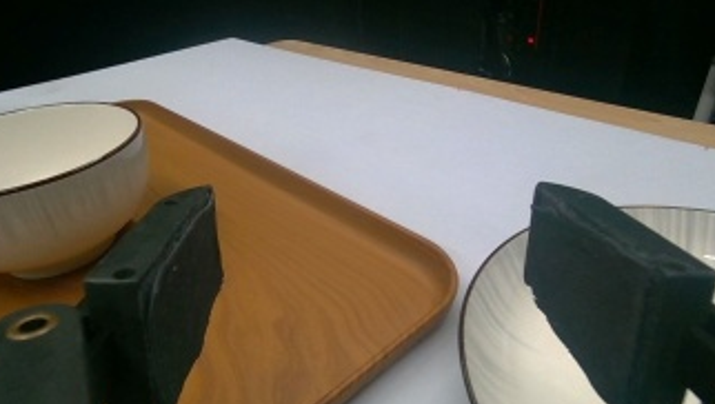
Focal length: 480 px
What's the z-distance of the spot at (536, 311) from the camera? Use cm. 19.6 cm from the camera.
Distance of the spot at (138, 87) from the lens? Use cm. Around 51.4 cm.
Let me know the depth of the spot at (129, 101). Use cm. 43.4 cm.
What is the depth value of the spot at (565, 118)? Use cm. The depth is 39.4 cm.
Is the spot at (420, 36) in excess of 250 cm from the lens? No
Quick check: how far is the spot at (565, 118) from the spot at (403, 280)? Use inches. I'd say 9.6 in.
